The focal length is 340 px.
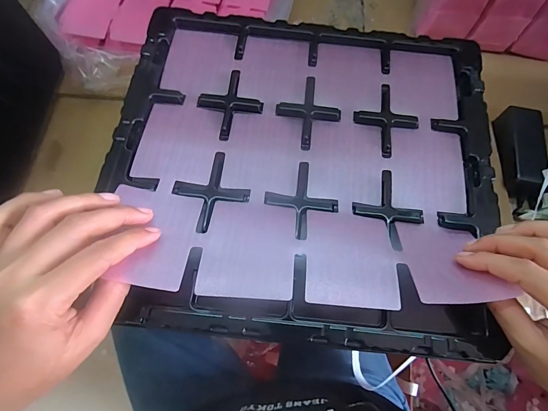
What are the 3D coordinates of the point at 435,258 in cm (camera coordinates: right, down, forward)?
(13.5, 4.4, 27.8)

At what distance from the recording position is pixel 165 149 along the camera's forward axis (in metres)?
0.329

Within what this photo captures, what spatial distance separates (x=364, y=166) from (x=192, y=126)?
0.176 m

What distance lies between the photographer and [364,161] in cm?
33.4

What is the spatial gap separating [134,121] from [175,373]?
1.277 ft

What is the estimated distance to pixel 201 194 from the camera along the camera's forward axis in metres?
0.310

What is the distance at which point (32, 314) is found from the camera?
0.198 meters

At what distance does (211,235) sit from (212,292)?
4.9 centimetres

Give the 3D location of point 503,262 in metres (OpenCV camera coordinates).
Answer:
(0.167, 0.041, 0.239)

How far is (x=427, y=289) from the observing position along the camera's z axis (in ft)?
0.821

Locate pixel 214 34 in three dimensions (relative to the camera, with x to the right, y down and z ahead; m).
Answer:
(-0.066, -0.192, 0.385)

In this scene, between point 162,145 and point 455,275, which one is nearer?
point 455,275

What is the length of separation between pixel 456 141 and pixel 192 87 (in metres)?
0.280

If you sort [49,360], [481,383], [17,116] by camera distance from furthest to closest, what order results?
[481,383] > [17,116] > [49,360]

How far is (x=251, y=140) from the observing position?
340 mm

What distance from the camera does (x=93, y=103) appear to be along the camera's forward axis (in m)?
0.565

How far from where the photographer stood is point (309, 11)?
1.849 ft

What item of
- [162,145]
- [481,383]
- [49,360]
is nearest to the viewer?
[49,360]

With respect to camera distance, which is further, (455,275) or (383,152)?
(383,152)

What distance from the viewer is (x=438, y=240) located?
0.971ft

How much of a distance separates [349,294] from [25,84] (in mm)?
511

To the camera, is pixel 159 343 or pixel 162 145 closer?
pixel 162 145

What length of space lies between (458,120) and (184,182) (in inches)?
11.18
